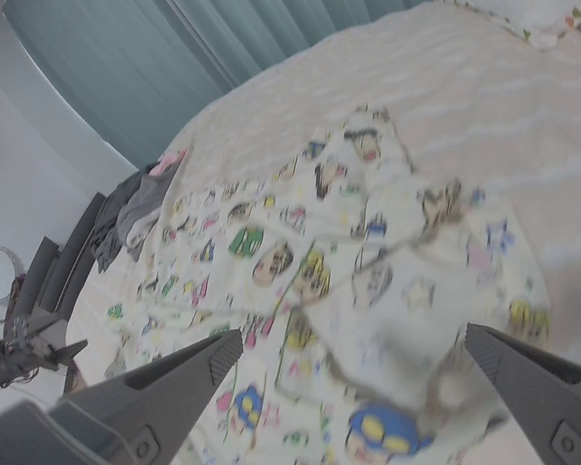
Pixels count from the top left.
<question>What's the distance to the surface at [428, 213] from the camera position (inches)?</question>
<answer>About 6.1 inches.</answer>
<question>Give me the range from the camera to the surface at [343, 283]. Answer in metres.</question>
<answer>About 0.192 metres.</answer>
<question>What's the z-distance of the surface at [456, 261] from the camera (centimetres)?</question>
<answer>About 13.8 centimetres.</answer>
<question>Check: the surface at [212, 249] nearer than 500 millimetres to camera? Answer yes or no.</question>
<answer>Yes.</answer>
